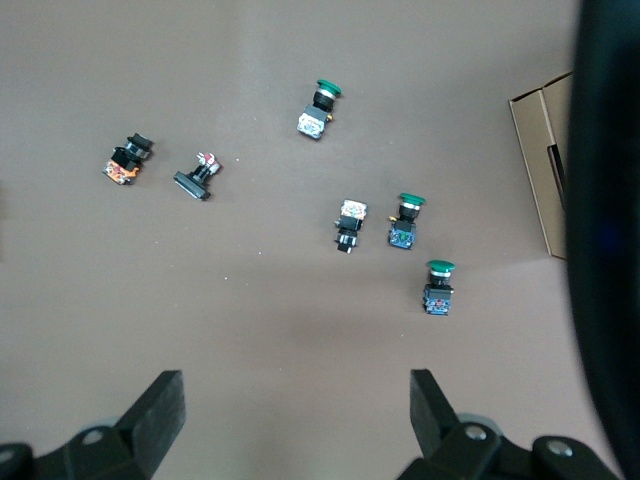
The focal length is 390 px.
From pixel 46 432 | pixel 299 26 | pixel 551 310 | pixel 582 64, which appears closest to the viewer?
pixel 582 64

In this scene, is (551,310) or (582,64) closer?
(582,64)

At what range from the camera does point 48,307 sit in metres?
0.62

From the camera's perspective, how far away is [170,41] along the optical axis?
57.1 cm

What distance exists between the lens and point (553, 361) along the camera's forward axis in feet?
2.02

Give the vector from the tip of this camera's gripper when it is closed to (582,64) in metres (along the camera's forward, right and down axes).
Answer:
(0.094, 0.186, -0.179)

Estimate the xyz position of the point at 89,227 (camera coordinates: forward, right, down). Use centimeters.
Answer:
(60.7, -36.8, -2.2)

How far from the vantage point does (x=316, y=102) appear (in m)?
0.56

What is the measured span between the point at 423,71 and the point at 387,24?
0.282ft

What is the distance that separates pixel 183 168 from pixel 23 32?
1.013 feet

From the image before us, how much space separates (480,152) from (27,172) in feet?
2.29

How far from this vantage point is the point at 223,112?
58.1cm

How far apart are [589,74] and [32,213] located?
2.393 feet

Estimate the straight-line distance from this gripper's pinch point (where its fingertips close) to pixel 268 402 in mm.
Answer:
518

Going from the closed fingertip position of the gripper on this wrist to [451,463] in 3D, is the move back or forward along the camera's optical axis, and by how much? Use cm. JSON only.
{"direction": "back", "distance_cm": 7.0}

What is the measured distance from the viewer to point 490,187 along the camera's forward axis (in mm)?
585

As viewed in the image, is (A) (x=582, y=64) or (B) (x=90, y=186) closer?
(A) (x=582, y=64)

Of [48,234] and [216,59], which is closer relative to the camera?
[216,59]

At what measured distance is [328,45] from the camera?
0.57 meters

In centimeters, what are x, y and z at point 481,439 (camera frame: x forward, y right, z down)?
(10.1, 4.2, 5.2)

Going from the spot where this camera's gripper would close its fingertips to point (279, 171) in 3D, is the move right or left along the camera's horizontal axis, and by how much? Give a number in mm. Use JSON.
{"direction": "left", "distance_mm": 55}

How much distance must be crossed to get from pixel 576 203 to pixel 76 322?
27.50 inches

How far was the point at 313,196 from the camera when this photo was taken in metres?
0.59

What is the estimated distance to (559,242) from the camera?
0.56 meters

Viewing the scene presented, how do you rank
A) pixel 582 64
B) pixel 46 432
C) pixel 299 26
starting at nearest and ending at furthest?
pixel 582 64 < pixel 299 26 < pixel 46 432

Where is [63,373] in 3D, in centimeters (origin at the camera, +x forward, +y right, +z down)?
(63.6, -43.0, 21.9)

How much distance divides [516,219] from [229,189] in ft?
1.45
